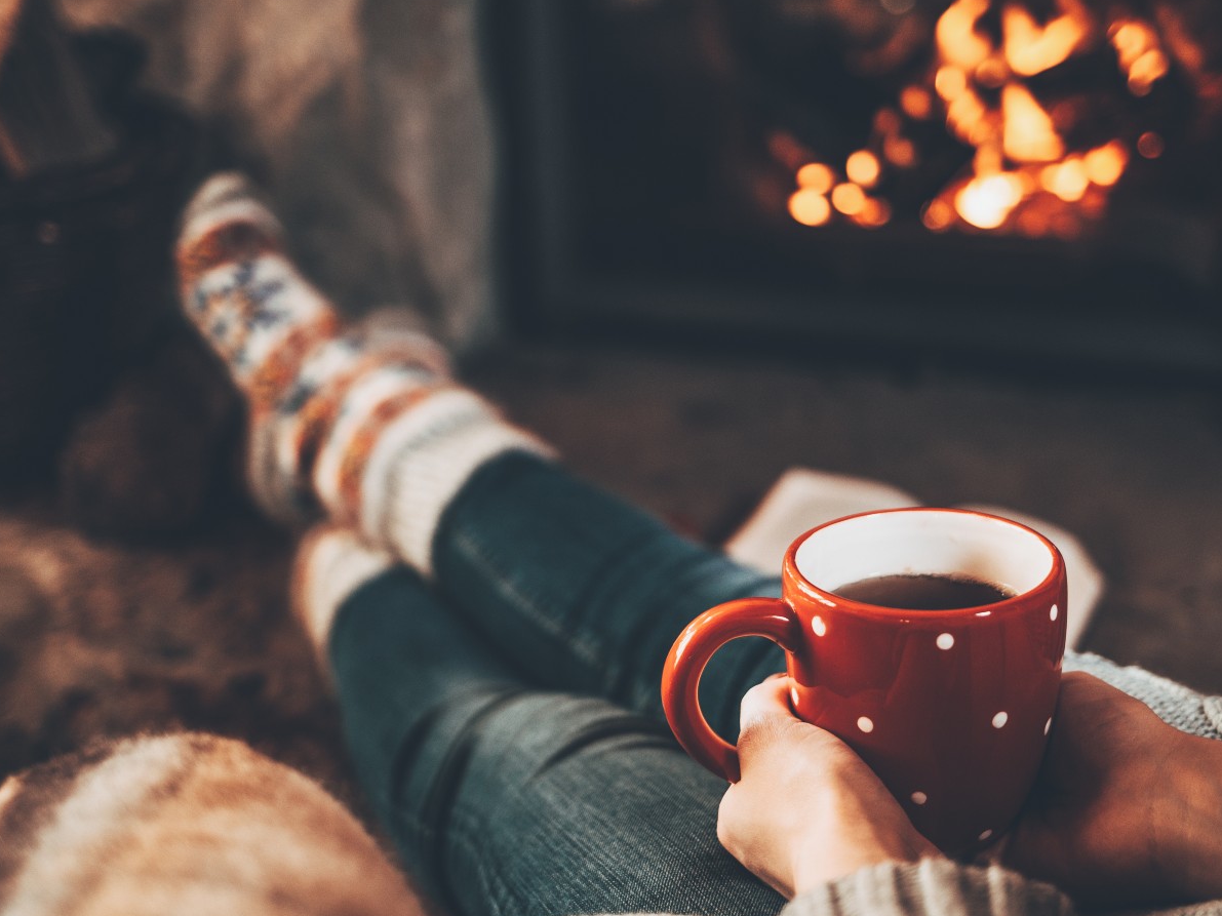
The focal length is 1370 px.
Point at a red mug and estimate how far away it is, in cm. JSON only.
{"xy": [905, 662], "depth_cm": 39.5}
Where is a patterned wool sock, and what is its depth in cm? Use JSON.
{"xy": [331, 384], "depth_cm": 80.9}
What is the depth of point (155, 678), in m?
0.88
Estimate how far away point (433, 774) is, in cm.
57.2
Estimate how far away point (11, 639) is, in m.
0.91
